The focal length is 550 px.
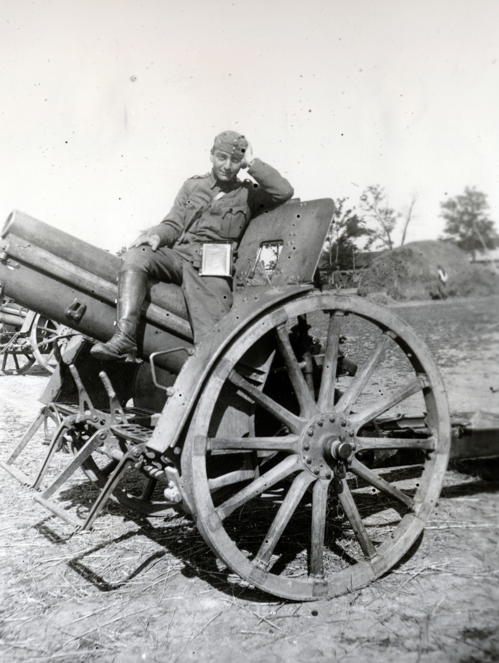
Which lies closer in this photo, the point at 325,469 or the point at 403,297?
the point at 325,469

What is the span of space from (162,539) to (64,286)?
5.62 feet

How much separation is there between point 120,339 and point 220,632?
4.94 ft

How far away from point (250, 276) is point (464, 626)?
6.61ft

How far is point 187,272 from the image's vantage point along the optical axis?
3195 mm

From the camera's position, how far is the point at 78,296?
10.2ft

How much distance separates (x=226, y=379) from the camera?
2662mm

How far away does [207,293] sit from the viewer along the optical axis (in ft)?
10.3

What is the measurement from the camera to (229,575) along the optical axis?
10.1ft

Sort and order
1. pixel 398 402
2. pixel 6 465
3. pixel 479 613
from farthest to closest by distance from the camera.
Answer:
pixel 6 465, pixel 398 402, pixel 479 613

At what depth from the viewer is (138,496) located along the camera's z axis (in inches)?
173

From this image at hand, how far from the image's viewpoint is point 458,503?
3580 millimetres

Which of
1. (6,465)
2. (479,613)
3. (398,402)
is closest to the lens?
(479,613)

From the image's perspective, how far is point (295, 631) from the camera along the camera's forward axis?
99.3 inches

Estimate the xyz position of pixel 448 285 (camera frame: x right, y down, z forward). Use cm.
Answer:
(84, -19, 233)

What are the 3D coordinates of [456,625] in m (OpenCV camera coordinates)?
(0.92, 1.31, 2.47)

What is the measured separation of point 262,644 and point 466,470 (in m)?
1.68

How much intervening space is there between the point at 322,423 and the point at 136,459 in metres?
0.97

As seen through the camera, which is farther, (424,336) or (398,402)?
(424,336)

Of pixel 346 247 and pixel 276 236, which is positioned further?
pixel 346 247

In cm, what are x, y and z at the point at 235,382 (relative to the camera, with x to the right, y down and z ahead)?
(-7, 24, 263)

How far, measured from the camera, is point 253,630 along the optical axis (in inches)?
99.8

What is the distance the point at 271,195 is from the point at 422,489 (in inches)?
72.2
